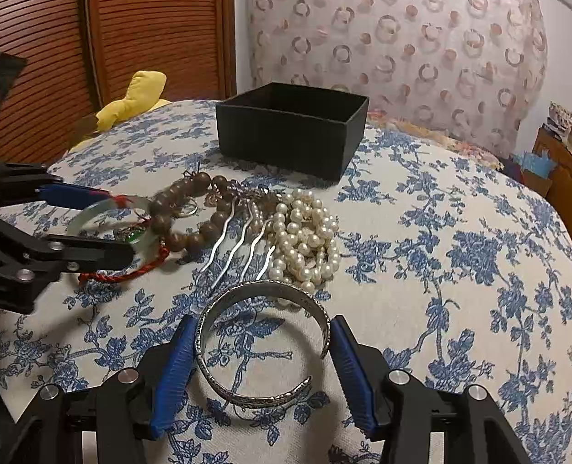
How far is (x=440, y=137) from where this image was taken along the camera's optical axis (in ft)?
3.884

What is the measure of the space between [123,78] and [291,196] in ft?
3.176

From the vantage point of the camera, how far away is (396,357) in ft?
0.417

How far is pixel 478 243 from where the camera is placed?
0.197 metres

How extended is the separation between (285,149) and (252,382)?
19.5 centimetres

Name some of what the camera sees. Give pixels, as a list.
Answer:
- silver cuff bracelet [215, 323]

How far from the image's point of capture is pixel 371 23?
5.043 feet

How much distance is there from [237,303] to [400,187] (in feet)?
0.623

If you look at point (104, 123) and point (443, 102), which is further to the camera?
point (443, 102)

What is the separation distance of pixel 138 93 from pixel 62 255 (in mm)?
678

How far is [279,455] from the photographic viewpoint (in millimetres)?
91

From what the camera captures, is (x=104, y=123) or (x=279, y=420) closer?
(x=279, y=420)

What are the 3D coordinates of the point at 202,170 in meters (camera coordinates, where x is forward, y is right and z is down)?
(0.262, -0.080, -0.061)

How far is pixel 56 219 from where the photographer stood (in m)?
0.202

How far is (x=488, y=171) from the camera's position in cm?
30.3

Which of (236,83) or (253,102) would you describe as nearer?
(253,102)

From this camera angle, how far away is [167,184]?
24.2 cm

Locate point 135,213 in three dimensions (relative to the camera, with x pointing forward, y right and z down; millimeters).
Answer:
(209, -124, -17)
